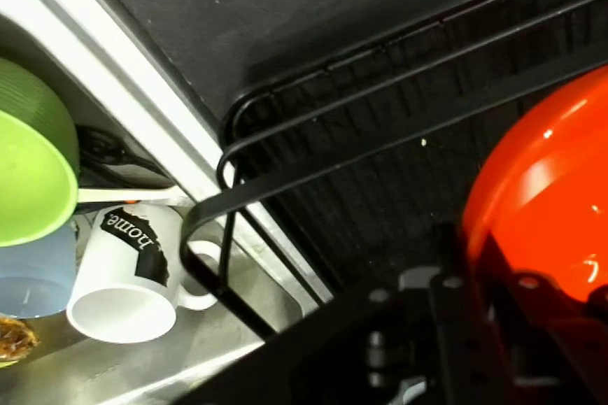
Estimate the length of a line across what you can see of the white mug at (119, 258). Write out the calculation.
True span ~ 12.6 cm
Endpoints: (100, 211), (153, 337)
Span in the image = sqrt((153 - 100)**2 + (337 - 211)**2) = 137 px
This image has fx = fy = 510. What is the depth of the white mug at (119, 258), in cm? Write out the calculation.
Distance from the camera = focal length * true span / span in the image = 510 * 12.6 / 137 = 46.9 cm
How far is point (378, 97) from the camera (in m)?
0.256
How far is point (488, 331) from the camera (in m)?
0.100
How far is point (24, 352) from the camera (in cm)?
52.5
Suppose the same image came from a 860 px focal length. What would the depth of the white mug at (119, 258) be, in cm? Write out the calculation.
Distance from the camera = focal length * true span / span in the image = 860 * 12.6 / 137 = 79.1 cm
